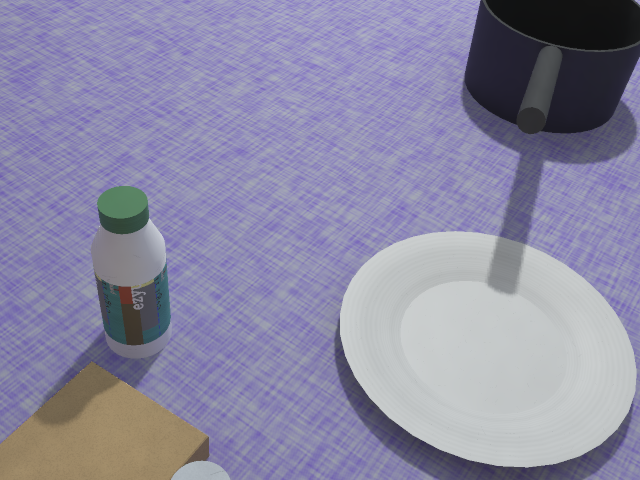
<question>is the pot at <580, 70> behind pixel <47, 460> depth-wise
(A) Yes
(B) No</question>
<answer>A</answer>
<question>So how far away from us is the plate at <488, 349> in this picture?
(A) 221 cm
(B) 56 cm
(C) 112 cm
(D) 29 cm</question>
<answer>B</answer>
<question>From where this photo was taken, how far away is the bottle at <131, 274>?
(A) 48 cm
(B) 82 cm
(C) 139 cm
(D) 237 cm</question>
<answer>A</answer>
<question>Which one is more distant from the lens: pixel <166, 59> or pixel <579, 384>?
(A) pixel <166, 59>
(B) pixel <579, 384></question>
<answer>A</answer>
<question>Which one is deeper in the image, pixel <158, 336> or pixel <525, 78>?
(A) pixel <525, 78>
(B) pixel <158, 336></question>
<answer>A</answer>
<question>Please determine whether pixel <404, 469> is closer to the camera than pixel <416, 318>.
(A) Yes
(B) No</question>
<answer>A</answer>
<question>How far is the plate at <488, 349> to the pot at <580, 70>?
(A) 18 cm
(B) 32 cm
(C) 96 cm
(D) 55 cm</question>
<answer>B</answer>
